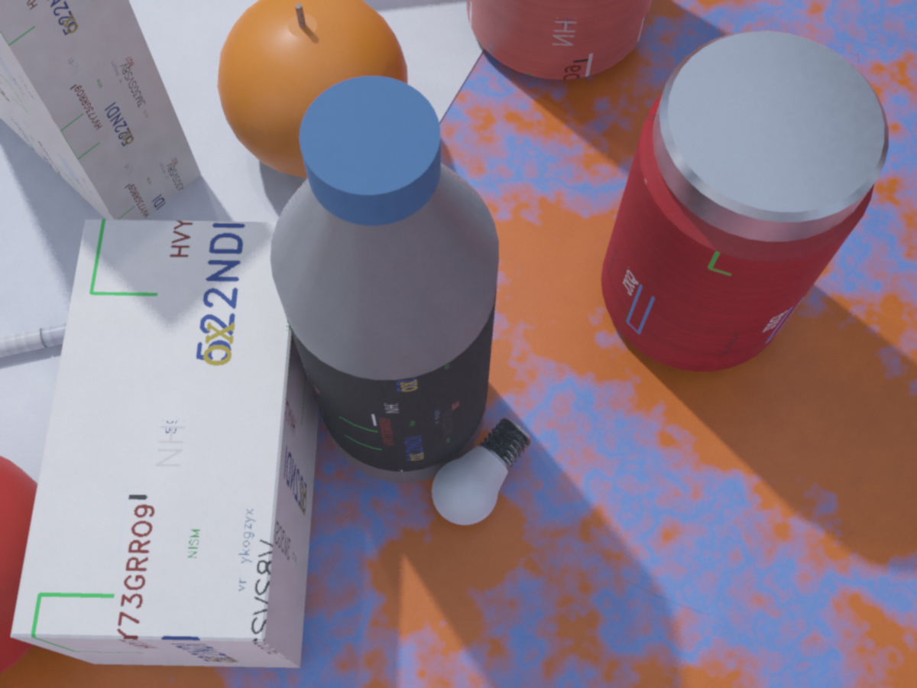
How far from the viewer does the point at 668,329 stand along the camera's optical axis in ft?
1.16

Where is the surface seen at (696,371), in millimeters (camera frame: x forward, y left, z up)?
(378, -87, -10)

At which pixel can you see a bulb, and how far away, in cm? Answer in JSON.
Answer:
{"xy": [478, 475], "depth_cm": 34.7}

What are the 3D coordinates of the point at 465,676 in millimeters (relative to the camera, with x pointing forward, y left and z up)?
(343, -2, -110)

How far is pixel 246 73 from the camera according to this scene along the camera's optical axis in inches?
14.34

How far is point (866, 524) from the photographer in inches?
14.29

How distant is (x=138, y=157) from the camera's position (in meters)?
0.38

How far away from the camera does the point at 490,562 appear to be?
1.172 feet

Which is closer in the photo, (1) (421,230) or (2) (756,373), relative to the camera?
(1) (421,230)

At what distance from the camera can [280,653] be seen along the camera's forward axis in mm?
302

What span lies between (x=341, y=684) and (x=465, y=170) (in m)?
0.20

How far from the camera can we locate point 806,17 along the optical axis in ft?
1.47

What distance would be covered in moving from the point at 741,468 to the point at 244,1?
28.4 centimetres

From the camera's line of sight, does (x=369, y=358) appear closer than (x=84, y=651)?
Yes

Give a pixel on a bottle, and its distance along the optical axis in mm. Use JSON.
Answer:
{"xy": [388, 281], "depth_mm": 242}

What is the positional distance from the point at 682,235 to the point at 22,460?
24.2cm

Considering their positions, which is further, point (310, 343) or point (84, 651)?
point (84, 651)

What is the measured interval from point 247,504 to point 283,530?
0.059 ft

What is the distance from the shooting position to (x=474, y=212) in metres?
0.26
